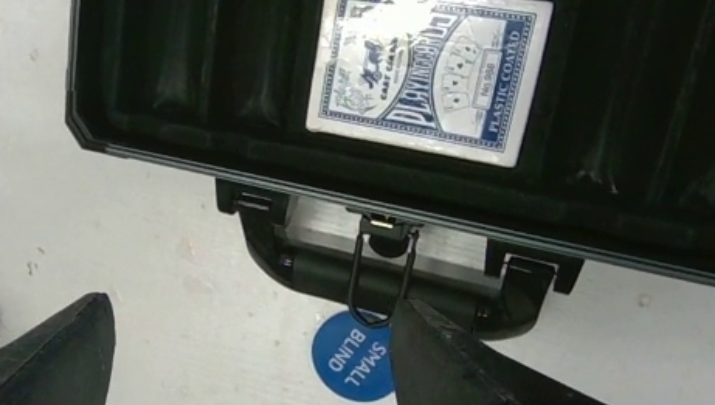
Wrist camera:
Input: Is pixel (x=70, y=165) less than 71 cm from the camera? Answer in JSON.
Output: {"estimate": true}
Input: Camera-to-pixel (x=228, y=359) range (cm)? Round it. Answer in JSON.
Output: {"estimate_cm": 37}
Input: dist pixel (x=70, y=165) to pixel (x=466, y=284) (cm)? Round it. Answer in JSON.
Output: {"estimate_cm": 23}
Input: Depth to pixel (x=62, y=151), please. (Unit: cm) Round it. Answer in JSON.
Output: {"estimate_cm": 37}
